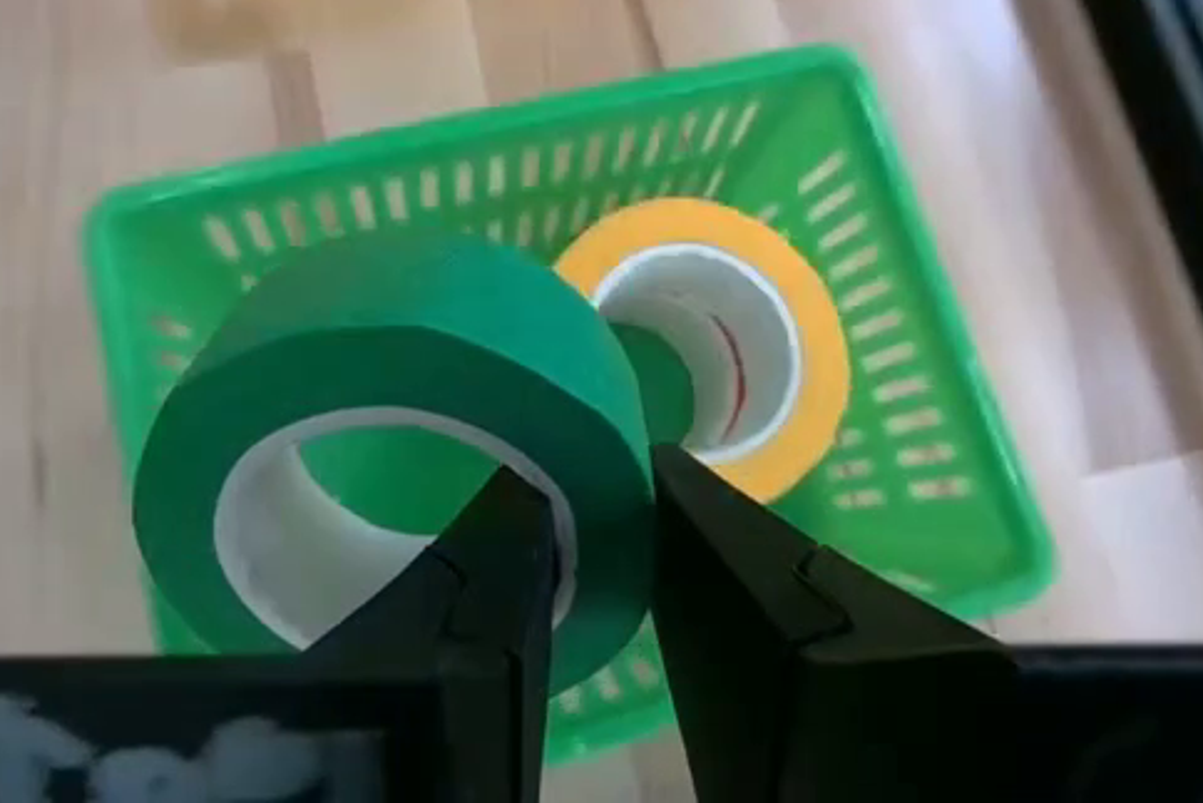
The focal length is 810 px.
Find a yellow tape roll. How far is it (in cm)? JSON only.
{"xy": [684, 269], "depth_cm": 15.8}
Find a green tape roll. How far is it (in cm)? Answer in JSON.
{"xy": [416, 331], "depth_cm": 8.1}
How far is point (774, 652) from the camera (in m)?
0.07
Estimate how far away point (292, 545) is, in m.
0.11
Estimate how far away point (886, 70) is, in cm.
22.9
